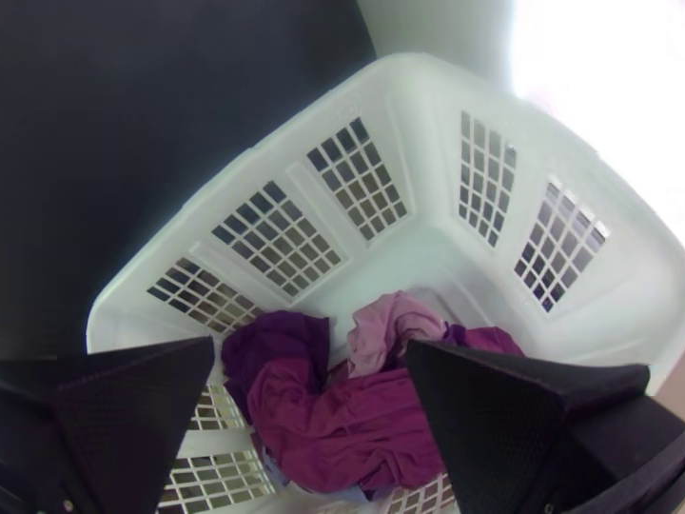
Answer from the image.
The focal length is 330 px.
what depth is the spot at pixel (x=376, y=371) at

35.7 cm.

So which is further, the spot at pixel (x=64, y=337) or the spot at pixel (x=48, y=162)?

The spot at pixel (x=64, y=337).

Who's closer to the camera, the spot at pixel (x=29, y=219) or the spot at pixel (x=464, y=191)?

The spot at pixel (x=464, y=191).

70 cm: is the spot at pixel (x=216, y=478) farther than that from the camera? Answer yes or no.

No.

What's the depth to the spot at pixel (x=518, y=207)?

32.6 cm.

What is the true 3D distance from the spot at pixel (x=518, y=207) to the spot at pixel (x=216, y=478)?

50.1 cm.

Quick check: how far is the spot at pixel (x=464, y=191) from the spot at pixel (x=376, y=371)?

25.5 cm.

